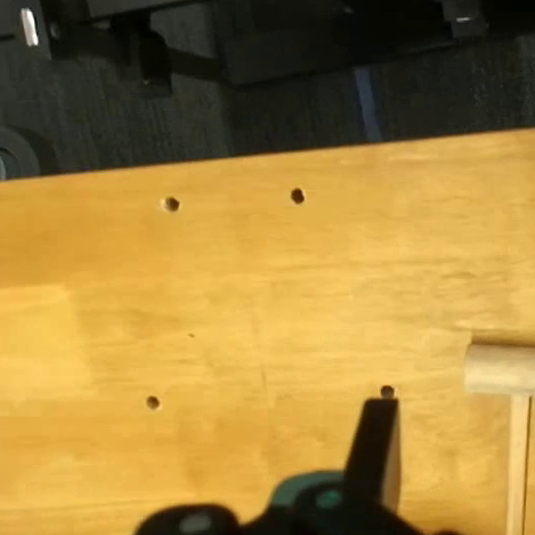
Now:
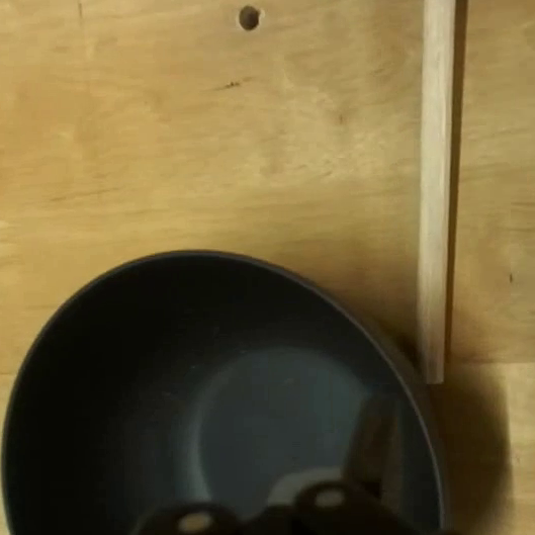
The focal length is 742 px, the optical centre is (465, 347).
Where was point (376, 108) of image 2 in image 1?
[473, 450]
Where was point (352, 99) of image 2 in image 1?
[457, 444]
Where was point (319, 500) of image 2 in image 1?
on the gripper
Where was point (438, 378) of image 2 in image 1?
out of view
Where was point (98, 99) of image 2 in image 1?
[278, 431]
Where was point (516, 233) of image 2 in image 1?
out of view
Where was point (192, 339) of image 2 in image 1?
out of view
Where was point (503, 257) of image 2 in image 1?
out of view
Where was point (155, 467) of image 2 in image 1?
out of view
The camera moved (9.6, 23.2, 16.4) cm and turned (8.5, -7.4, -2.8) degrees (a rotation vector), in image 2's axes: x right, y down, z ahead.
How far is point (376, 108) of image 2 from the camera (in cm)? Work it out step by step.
Match in image 1: (473, 450)
Lens distortion: small
Corrected for the turn = (473, 450) rotated by (-8.5, 7.4, 2.8) degrees = (563, 570)
Parallax in y = 570 - 108 = 462 px
Pixels from centre = 570 - 347 = 223 px
Depth = (focal length * move down - pixels from centre * move ahead) / parallax = (742 * 23.2 - 223 * 16.4) / 462 = (17214.4 - 3657.2) / 462 = 13557.2 / 462 = 29.3 cm
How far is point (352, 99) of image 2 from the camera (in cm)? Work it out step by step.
Match in image 1: (457, 444)
Lens distortion: small
Corrected for the turn = (457, 444) rotated by (-8.5, 7.4, 2.8) degrees = (547, 562)
Parallax in y = 562 - 99 = 463 px
Pixels from centre = 562 - 347 = 215 px
Depth = (focal length * move down - pixels from centre * move ahead) / parallax = (742 * 23.2 - 215 * 16.4) / 463 = (17214.4 - 3526) / 463 = 13688.4 / 463 = 29.6 cm
